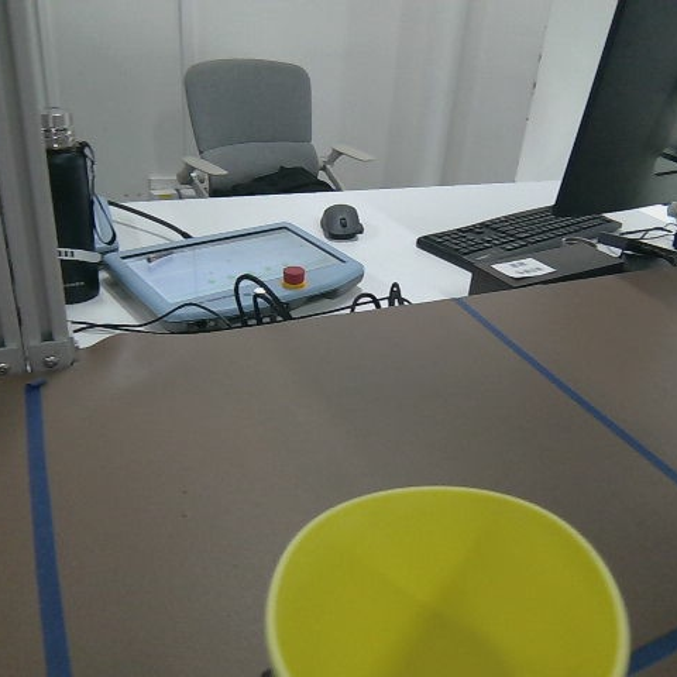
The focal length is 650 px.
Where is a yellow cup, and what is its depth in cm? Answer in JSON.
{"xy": [439, 581], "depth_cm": 16.3}
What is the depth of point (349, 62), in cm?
231.1
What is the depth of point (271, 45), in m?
2.161
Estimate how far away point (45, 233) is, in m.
0.445
